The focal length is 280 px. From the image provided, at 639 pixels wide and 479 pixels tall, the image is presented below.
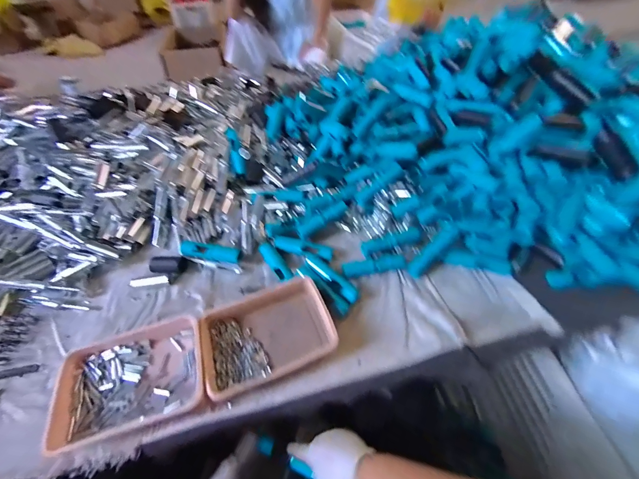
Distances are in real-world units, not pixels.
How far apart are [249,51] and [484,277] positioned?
1779 millimetres

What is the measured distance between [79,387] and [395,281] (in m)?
0.536

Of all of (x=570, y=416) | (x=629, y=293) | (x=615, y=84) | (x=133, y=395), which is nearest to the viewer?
(x=133, y=395)

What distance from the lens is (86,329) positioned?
19.10 inches

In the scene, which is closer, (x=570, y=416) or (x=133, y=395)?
(x=133, y=395)

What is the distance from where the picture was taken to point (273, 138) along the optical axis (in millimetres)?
710

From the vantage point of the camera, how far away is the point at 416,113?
27.61 inches

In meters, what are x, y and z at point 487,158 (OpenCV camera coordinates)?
(0.350, -0.169, 0.579)

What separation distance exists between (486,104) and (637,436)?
975 millimetres

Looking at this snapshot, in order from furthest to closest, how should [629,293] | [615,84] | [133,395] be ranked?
[615,84]
[629,293]
[133,395]

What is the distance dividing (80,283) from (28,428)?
23.2 centimetres

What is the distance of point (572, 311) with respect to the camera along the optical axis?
524 mm

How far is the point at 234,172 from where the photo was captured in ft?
2.248

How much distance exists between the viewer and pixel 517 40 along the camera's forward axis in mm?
627

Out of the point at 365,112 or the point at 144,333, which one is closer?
the point at 144,333

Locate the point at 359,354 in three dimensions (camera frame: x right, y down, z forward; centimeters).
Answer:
(6.5, 18.8, 45.4)

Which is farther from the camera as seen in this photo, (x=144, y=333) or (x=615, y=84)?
(x=615, y=84)

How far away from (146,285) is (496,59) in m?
0.897

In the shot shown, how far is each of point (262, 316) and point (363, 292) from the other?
0.191 metres

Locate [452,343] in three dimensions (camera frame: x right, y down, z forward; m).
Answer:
(0.218, 0.170, 0.456)

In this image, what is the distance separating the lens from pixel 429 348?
458mm

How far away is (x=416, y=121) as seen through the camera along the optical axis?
69.8 centimetres

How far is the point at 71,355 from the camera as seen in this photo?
0.421 m
